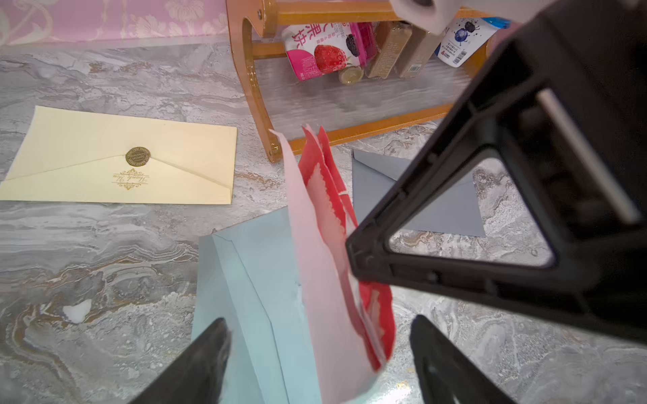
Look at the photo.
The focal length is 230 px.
Prompt: Measured from the camera, is point (75, 346) farther than point (515, 364)?
1) Yes
2) No
Response: 2

Prompt: Where along the depth axis is point (94, 14), counting from the camera?
1) 825 mm
2) 503 mm
3) 307 mm
Response: 3

Prompt: So how much further back is point (524, 247) than point (134, 72), then?
1) 59 mm
2) 86 mm
3) 125 mm
4) 41 mm
Response: 1

Prompt: Estimate how far point (94, 14) lies from point (134, 72) in the physical scene.
1) 89 mm
2) 57 mm
Response: 1

Prompt: How far off is point (150, 306) from whoever took this picture?
1) 226 mm
2) 120 mm
Response: 1

Prompt: Between point (524, 247) and point (57, 195), what's the distance?
1) 312 mm
2) 1265 mm
3) 629 mm
Response: 3

